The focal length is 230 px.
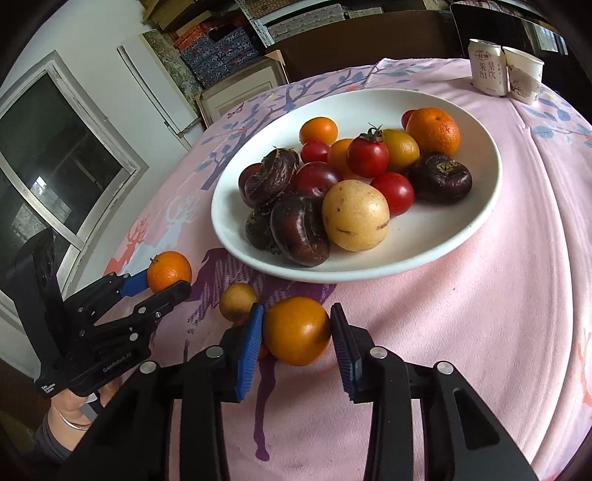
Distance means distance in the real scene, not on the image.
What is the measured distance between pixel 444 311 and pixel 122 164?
4.945ft

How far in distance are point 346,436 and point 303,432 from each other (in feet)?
0.081

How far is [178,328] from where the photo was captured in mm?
184

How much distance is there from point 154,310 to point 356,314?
5.66 inches

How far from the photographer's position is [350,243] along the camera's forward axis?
4.74 inches

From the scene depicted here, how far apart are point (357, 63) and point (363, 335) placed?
1.166 metres

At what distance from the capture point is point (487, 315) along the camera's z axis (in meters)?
0.091

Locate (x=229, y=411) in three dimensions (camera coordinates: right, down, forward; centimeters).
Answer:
(-4.6, 10.8, 12.1)

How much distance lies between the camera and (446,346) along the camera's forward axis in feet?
0.313

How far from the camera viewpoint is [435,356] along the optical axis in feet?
0.314

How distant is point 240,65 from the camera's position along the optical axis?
0.993 metres

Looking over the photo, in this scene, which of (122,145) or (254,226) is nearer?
(254,226)

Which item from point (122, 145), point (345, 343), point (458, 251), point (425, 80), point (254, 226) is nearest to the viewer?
point (345, 343)

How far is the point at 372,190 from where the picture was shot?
4.53 inches

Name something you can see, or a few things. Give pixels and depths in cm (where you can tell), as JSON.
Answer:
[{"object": "drink can", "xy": [487, 67]}, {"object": "paper cup", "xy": [524, 76]}, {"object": "orange tomato", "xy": [296, 330], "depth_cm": 10.3}]

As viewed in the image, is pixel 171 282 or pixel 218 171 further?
pixel 218 171

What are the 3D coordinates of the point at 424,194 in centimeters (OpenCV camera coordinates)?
(8.4, -3.9, 13.1)

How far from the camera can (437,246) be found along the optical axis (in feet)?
0.307
